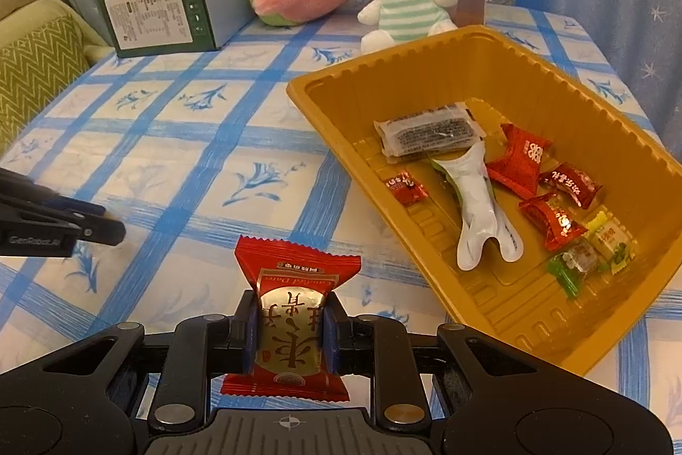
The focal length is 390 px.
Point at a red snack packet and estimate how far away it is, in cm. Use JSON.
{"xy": [291, 278], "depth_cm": 13.1}
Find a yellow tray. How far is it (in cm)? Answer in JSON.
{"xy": [518, 304], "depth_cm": 20.7}
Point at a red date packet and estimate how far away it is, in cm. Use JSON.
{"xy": [544, 211], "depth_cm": 22.5}
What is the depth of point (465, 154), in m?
0.28
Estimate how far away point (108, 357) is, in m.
0.07
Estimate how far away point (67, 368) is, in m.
0.07
